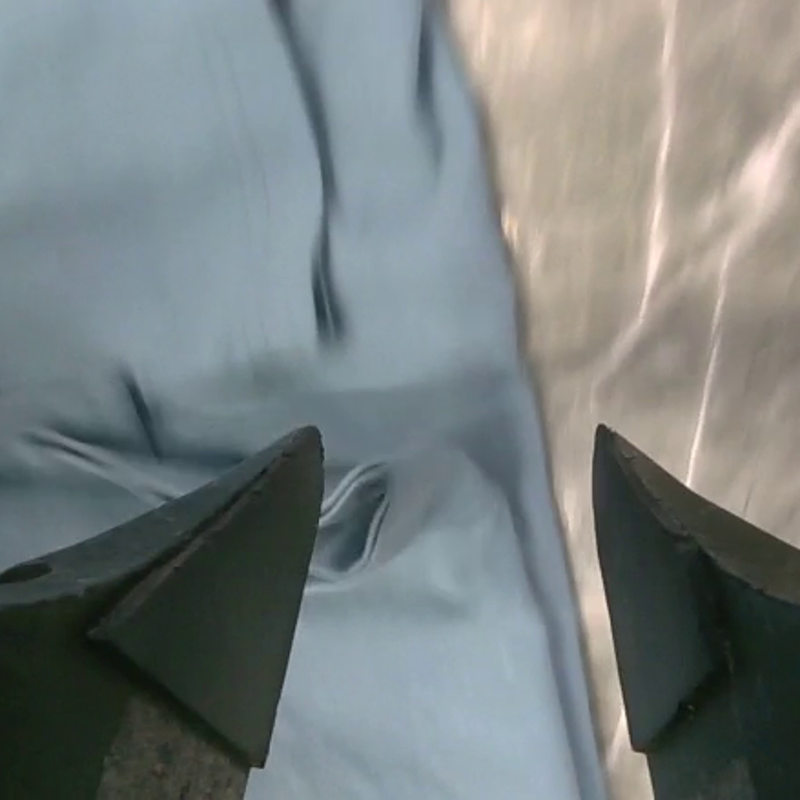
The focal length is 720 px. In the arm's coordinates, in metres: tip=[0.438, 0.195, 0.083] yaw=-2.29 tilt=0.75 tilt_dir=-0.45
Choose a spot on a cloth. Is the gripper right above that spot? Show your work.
Cloth: at (192, 226)
Going straight down, the gripper lands at: (521, 384)
Gap right in the picture ≈ -0.108 m
Gap up in the picture ≈ 0.048 m
Picture right, in the arm's axes = (cos(yaw), sin(yaw)) = (cos(-2.29), sin(-2.29)) = (-0.659, -0.752)
Picture up, in the arm's axes = (-sin(yaw), cos(yaw)) = (0.752, -0.659)
Move = gap right * picture right + gap up * picture up = -0.108 * (-0.659, -0.752) + 0.048 * (0.752, -0.659) = (0.107, 0.050) m
Goal = tip + move = (0.438, 0.195) + (0.107, 0.050) = (0.545, 0.245) m
Length of the move = sqrt(0.107^2 + 0.050^2) = 0.118 m
Lined up (within 0.02 m)? 0.118 >= 0.02, so no
